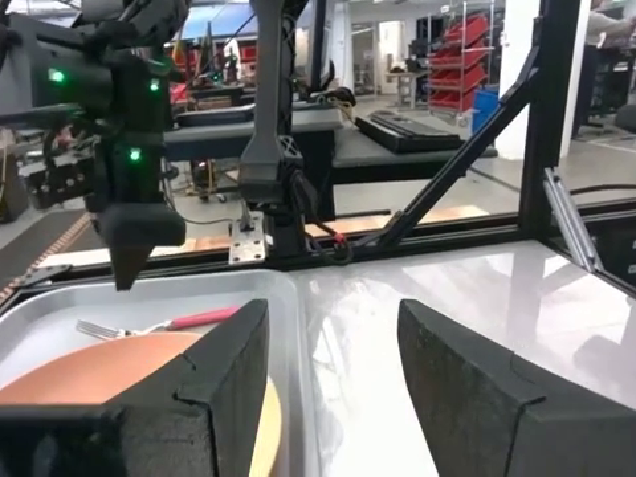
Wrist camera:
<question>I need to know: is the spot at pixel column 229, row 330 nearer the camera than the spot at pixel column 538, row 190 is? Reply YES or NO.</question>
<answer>YES</answer>
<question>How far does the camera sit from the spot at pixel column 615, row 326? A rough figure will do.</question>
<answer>44 centimeters</answer>
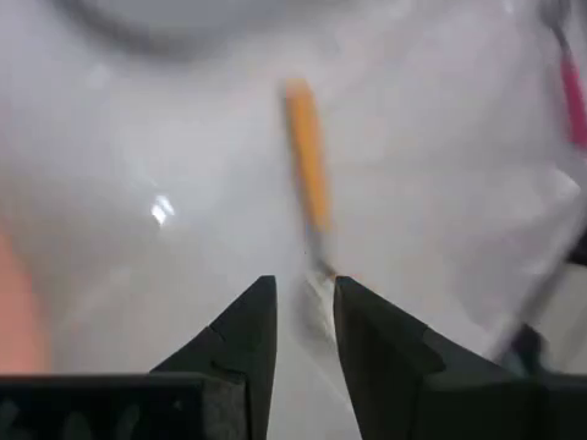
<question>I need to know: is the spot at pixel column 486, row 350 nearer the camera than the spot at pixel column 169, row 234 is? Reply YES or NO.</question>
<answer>NO</answer>
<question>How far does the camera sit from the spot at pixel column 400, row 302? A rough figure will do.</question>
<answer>35 centimeters</answer>
